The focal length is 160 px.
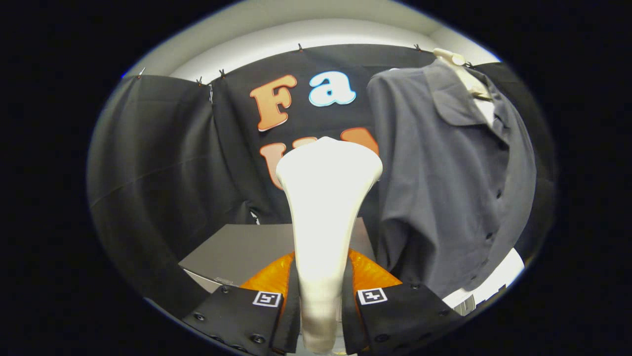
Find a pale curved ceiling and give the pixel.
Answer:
[306, 29]

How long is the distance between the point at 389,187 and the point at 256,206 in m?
1.018

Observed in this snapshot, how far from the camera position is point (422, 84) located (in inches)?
6.05

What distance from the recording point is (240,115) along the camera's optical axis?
0.800m

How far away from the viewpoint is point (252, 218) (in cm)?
105.8

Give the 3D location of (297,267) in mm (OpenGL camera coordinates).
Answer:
(-17, -74, -101)

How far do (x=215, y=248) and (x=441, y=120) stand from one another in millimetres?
619

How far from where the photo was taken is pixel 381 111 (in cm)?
20.9

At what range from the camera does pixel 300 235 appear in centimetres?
10.7

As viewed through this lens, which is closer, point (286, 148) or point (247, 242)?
point (247, 242)

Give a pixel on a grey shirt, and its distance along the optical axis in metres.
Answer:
[444,178], 0.166 metres

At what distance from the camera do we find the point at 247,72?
68.6 cm

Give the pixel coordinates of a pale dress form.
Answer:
[451, 57]

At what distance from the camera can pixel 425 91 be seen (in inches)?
6.08

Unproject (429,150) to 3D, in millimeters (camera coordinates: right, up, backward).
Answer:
(144, 46, -170)

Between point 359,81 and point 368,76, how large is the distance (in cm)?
7.1

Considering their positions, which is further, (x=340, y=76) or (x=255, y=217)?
(x=255, y=217)

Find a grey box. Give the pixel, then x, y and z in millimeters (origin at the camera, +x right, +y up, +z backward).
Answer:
(242, 249), at (-214, -219, -360)

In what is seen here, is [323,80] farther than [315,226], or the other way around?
[323,80]

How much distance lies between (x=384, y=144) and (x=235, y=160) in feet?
3.048

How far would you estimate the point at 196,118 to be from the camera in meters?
0.629
